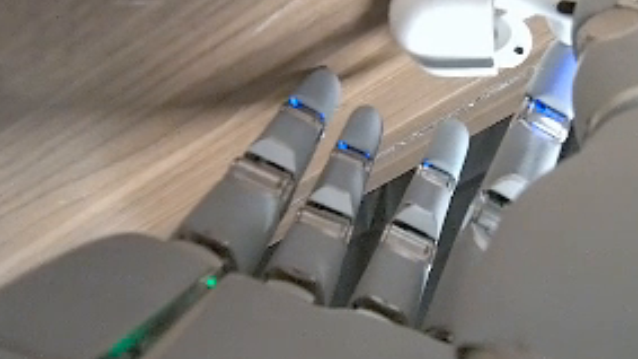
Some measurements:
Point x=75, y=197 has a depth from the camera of one hundred ninety-nine millimetres.
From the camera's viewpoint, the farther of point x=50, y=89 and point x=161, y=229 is point x=161, y=229.
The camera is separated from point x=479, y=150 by six hundred eighty-four millimetres.
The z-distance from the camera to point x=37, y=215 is two hundred millimetres.
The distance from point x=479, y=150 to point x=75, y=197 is five hundred eighty-one millimetres.
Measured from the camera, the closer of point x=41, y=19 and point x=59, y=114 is point x=41, y=19.
